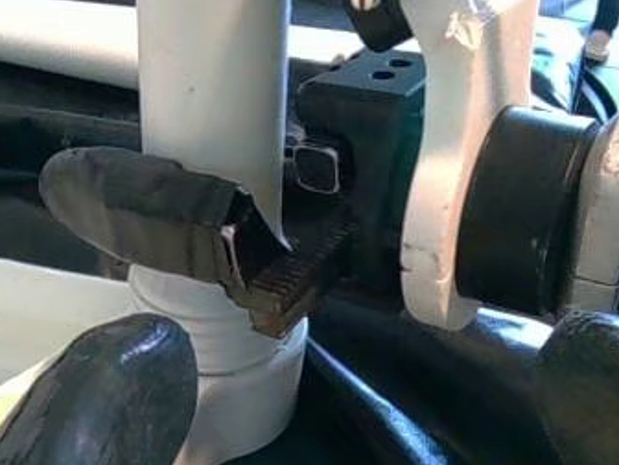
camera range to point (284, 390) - 21.5 cm
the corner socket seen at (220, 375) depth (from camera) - 20.1 cm
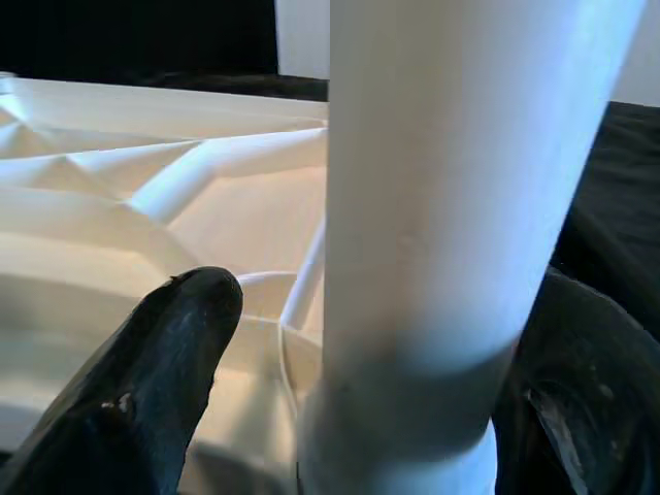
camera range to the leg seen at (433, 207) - 5.0 cm
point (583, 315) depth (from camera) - 6.8 cm
